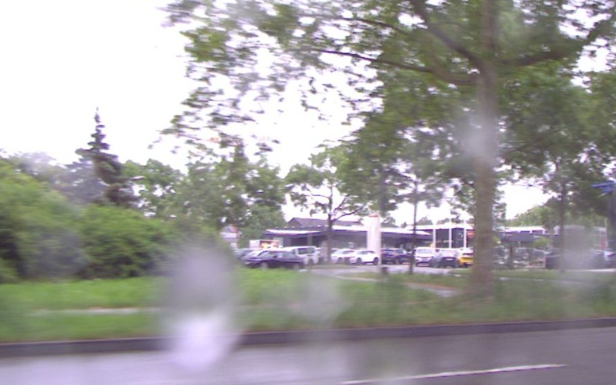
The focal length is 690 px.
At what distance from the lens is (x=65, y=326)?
29.8ft

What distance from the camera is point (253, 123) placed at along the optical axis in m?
17.9

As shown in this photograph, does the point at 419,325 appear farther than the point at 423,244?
No

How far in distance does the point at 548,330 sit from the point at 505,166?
3232 centimetres

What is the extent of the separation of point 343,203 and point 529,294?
49.4 metres

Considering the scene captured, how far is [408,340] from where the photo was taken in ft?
30.0

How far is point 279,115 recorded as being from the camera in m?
16.4

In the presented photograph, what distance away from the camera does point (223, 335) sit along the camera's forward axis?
32.0 feet

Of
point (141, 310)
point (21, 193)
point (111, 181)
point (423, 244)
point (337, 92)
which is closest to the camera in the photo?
point (141, 310)

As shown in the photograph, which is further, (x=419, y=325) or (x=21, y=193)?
(x=21, y=193)

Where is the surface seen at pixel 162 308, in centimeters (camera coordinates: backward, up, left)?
(-1008, -162, 208)

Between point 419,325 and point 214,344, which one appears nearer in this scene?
point 214,344

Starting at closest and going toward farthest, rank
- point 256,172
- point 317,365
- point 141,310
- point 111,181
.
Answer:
point 141,310, point 317,365, point 111,181, point 256,172

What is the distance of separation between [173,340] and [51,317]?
157 centimetres

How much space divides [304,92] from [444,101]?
5442 mm

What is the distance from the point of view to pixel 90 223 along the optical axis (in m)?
25.6

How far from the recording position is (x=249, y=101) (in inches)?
714

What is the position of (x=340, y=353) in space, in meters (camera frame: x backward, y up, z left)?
(-10.79, -2.46, -0.53)

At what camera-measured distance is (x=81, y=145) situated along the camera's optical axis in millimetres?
45917

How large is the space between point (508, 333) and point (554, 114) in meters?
18.9

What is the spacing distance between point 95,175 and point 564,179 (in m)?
30.1

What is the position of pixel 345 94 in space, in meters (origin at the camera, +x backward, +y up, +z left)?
(-19.72, 2.66, -1.12)

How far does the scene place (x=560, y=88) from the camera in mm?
14338
